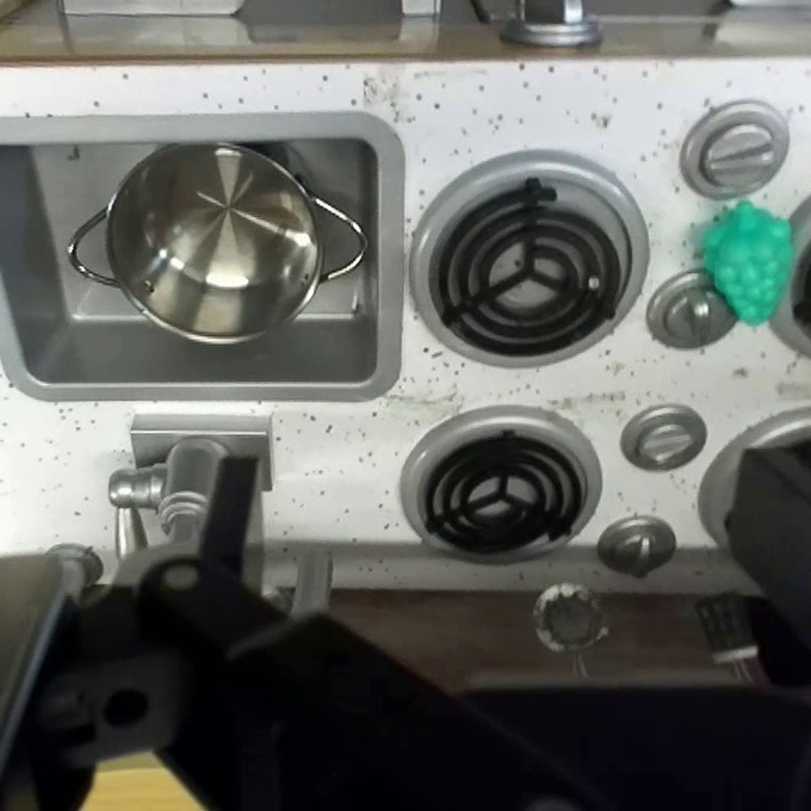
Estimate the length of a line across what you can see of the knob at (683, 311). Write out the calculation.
Actual size ~ 4.4 cm
Endpoints: (665, 283), (706, 345)
Size in pixels = sqrt((706 - 665)**2 + (345 - 283)**2) = 74 px
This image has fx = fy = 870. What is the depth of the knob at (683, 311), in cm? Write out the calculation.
Depth = focal length * actual size / size in pixels = 870 * 4.4 / 74 = 51.7 cm
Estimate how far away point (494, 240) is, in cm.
48.6
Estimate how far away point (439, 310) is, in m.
0.511
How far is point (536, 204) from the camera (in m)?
0.472
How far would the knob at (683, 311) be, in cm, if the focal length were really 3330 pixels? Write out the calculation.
Depth = focal length * actual size / size in pixels = 3330 * 4.4 / 74 = 198.0 cm
